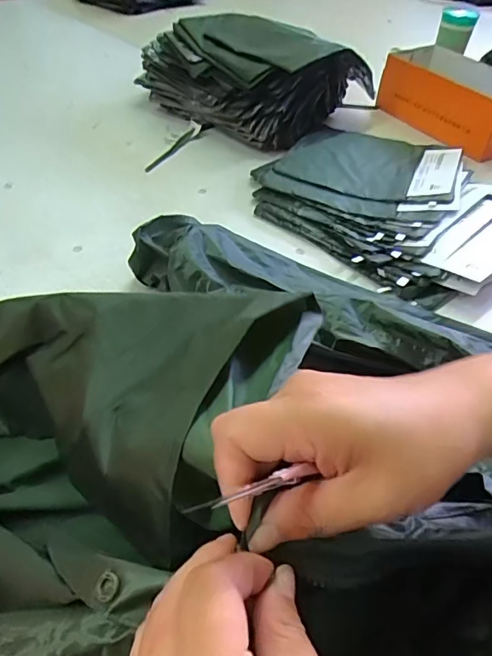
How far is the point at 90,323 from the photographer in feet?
1.22

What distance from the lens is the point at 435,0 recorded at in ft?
7.11

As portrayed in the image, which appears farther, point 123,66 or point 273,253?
point 123,66

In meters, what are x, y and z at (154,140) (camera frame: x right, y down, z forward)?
(-0.174, -0.358, 0.903)

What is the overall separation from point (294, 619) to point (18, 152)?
894 millimetres

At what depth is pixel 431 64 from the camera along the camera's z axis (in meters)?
1.16

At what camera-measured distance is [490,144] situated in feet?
3.40

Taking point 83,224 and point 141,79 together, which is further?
point 141,79

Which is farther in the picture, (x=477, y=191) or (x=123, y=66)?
(x=123, y=66)

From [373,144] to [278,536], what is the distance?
2.966ft

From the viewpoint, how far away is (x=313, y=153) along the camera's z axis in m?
0.87

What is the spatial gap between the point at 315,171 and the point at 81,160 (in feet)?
1.35

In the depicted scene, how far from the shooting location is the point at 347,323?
0.56 metres

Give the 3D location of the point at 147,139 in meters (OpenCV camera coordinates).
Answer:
(-0.187, -0.357, 0.896)

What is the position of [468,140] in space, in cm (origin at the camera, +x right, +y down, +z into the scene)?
(47.9, -40.4, 103.9)

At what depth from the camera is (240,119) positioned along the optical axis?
86.8 centimetres

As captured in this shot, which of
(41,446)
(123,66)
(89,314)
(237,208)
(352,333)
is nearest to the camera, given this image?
(89,314)

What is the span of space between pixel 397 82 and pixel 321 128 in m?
0.21

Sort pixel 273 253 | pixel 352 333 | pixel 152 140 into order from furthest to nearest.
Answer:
pixel 152 140
pixel 273 253
pixel 352 333

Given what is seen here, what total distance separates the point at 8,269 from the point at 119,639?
0.57 metres

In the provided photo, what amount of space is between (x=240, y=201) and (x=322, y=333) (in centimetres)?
35.9

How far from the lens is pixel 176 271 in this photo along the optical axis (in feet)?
1.91

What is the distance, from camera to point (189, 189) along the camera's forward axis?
2.748 feet
